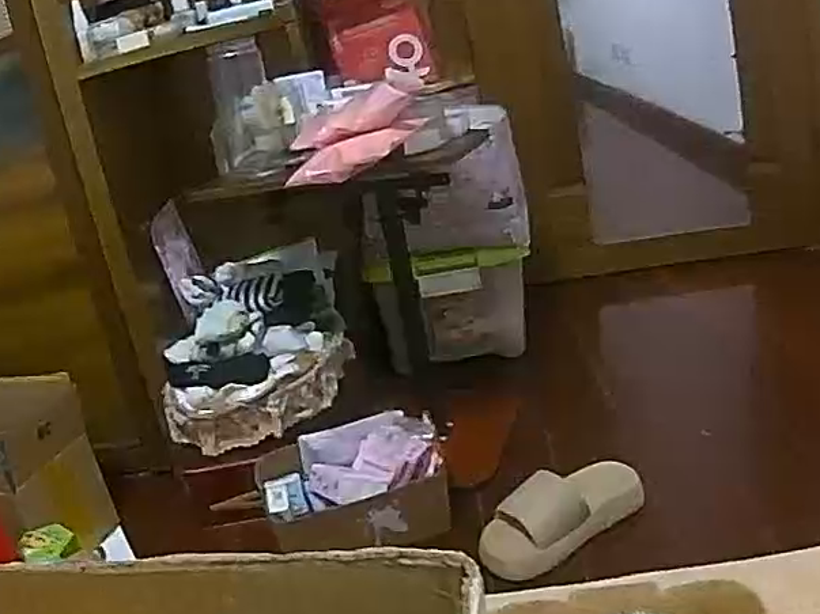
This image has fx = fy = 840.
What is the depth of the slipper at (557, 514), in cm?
108.0
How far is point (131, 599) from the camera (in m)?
0.258
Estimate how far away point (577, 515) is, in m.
1.010
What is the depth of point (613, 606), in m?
0.328
